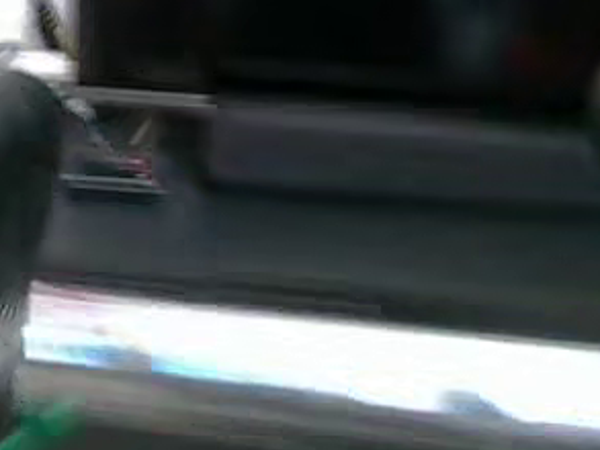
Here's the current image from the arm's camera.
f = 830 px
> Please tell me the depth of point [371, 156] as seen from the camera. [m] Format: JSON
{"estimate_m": 0.796}
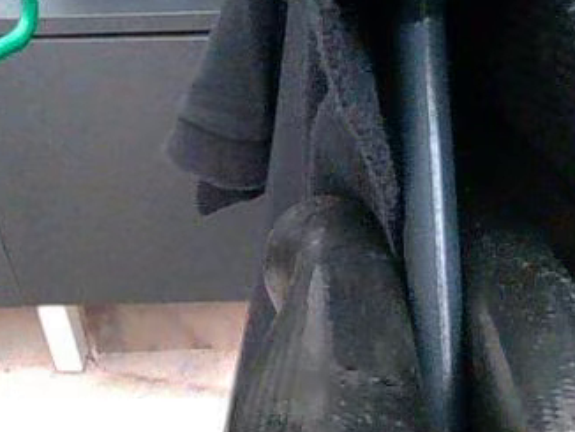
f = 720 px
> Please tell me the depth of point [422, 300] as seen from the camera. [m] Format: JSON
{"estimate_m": 0.068}
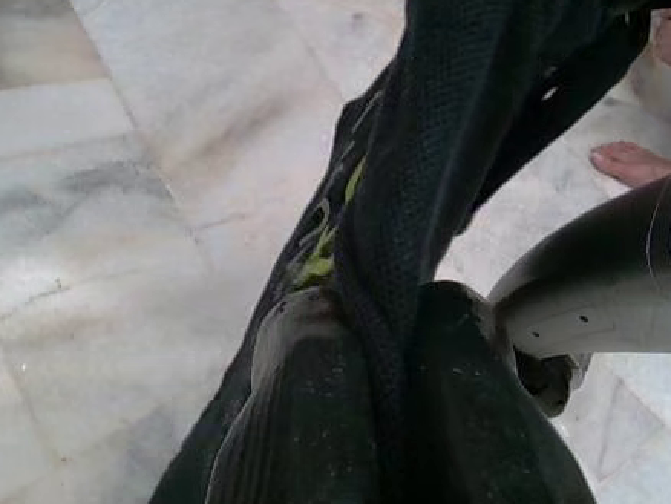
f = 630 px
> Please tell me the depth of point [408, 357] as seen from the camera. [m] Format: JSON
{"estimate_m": 0.069}
